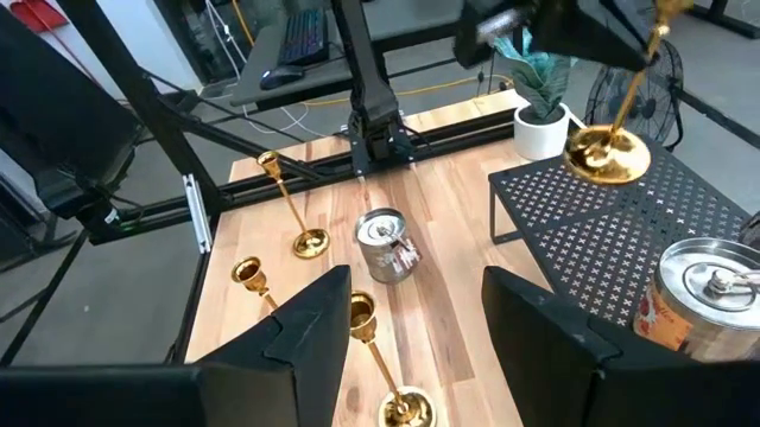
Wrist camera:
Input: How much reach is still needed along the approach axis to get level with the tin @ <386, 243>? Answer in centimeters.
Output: The tin @ <386, 243>: 39.2 cm.
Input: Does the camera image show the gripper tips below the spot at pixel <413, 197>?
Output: Yes.
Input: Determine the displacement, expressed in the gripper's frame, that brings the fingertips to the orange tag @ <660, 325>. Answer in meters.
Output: Using the gripper's own axes, the move from the fingertips to the orange tag @ <660, 325> is 0.192 m to the right, 0.121 m down and 0.140 m forward.
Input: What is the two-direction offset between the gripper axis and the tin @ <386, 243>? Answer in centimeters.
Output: In the end effector's frame, pointing the fingers straight at the tin @ <386, 243> calls for a shift of 1.2 cm to the left and 17.2 cm down.
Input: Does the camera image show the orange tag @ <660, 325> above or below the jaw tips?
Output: The orange tag @ <660, 325> appears below the jaw tips in the camera image.
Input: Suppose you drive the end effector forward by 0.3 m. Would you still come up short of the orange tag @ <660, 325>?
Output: no
